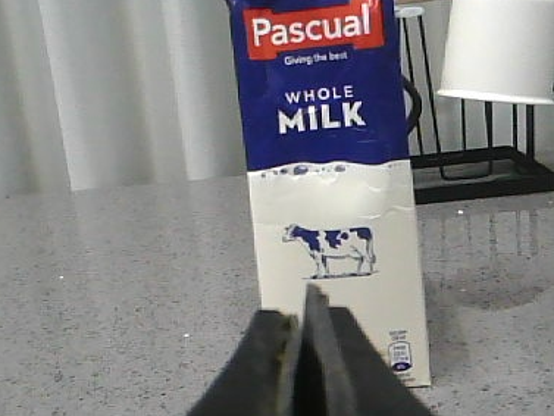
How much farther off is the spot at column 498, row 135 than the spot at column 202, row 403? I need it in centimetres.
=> 64.0 centimeters more distance.
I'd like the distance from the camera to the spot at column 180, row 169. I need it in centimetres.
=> 81.4 centimeters.
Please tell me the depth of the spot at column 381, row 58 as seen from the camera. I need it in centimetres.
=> Close to 28.6 centimeters.
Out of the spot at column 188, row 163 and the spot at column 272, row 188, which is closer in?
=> That's the spot at column 272, row 188.
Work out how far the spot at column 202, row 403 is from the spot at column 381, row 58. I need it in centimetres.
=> Estimated: 22.3 centimeters.
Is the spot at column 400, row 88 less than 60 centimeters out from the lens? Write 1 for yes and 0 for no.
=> 1
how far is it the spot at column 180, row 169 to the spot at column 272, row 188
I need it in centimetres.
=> Best guess: 52.1 centimeters.
